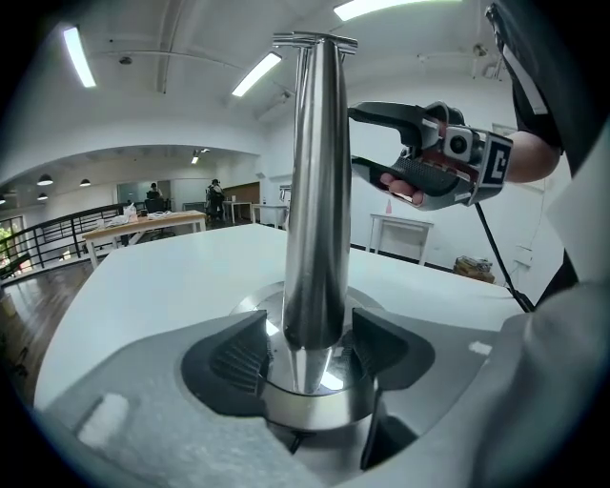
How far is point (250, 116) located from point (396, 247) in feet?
15.595

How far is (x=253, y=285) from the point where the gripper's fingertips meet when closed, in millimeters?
147

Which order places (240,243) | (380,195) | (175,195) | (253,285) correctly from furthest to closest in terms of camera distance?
(175,195), (380,195), (240,243), (253,285)

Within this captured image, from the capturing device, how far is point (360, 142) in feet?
6.919

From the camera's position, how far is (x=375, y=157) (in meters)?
2.041

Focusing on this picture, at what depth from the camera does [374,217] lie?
5.944 ft

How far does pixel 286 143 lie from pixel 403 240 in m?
3.380

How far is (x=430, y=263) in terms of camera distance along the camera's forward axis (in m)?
1.860

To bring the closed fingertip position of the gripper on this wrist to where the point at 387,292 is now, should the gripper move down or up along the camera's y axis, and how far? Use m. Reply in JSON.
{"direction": "down", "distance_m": 0.028}

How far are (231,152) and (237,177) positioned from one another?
198.7 cm

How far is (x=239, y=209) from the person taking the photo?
18.426 feet

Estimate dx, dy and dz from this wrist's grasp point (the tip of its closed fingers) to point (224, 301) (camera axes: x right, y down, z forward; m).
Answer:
(-0.124, 0.035, 0.069)

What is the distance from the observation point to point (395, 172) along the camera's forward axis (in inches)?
4.49

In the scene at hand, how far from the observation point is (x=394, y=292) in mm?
197

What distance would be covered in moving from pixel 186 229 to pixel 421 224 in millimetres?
5729

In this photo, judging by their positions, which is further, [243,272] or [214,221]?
[214,221]

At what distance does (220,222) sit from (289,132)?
376.7cm

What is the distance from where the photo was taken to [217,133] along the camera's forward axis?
2.696 m

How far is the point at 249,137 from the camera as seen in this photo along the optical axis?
128.77 inches

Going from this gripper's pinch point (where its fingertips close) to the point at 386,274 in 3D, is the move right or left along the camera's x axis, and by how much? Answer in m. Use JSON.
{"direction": "right", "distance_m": 0.143}

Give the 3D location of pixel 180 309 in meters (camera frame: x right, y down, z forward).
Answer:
(-0.171, 0.095, 0.147)

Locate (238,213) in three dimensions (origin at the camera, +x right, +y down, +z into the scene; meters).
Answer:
(-2.846, -1.140, 5.700)

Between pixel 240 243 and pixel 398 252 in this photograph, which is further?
pixel 398 252

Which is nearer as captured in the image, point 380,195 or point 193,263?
point 193,263

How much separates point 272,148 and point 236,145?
0.948 meters

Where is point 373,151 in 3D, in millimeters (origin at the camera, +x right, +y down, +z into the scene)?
(1110, -1472, 2027)

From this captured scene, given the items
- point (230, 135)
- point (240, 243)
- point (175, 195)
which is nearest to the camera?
point (240, 243)
